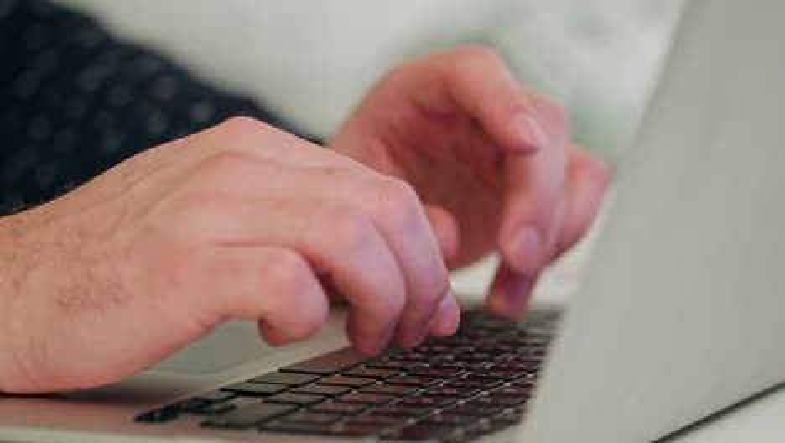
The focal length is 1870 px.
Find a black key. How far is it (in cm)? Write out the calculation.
Location: (250, 415)
Edges: (203, 425), (296, 406)
Span in pixels = sqrt((296 - 203)^2 + (425 - 406)^2) = 95 px
Physical span: about 3.0 cm
Distance from the camera = focal length * physical span / span in pixels = 1870 * 3.0 / 95 = 59.1 cm
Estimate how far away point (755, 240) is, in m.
0.555
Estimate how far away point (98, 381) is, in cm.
64.7
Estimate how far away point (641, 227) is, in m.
0.509
